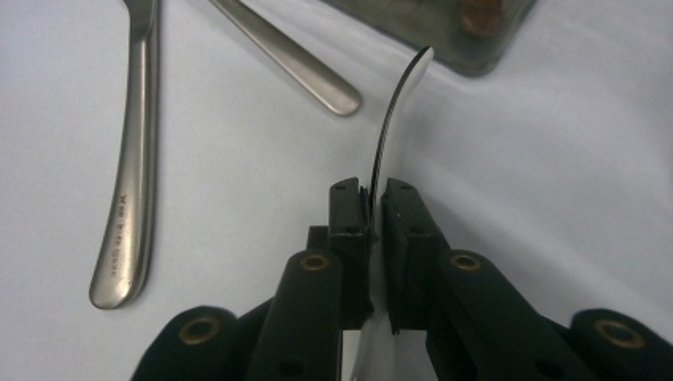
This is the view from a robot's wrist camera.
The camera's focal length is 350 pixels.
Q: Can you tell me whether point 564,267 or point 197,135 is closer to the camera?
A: point 564,267
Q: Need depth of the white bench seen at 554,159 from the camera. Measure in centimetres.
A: approx. 12.2 centimeters
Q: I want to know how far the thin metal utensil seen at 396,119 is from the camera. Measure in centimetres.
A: approx. 12.5 centimeters
